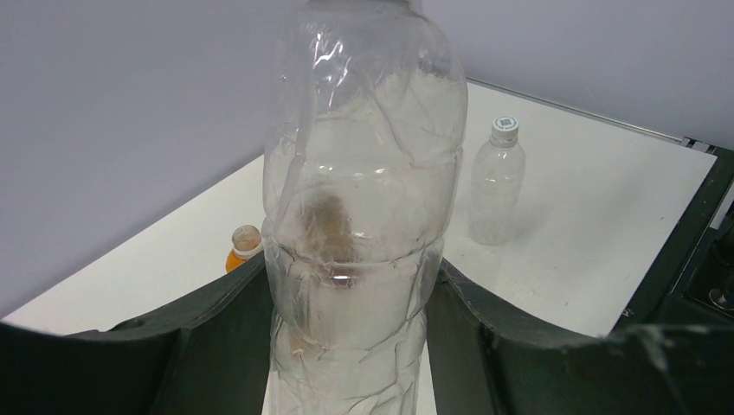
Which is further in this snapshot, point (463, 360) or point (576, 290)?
point (576, 290)

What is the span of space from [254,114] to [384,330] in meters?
0.76

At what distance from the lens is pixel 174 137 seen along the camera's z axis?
26.86 inches

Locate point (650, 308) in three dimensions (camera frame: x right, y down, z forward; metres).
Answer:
(0.366, 0.123, 0.475)

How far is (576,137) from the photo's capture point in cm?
71.6

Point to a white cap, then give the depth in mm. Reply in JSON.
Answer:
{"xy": [505, 128], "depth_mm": 429}

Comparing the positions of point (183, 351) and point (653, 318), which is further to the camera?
point (653, 318)

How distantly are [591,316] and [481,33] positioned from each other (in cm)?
69.7

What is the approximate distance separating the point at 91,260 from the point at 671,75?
1106mm

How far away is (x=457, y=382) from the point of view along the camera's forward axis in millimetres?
88

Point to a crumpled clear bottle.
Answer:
(359, 216)

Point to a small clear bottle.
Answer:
[495, 181]

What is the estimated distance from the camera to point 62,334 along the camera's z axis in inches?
22.50

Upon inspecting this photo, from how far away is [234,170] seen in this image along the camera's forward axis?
2.643ft

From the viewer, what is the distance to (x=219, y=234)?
674 millimetres

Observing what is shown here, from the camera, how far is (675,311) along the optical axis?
1.515 feet

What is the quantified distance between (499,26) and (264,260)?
913 mm

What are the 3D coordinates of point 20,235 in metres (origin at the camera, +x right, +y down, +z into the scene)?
(-0.542, 0.037, 0.582)

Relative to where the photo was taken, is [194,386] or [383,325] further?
[383,325]

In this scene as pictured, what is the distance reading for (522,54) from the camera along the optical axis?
0.85 m
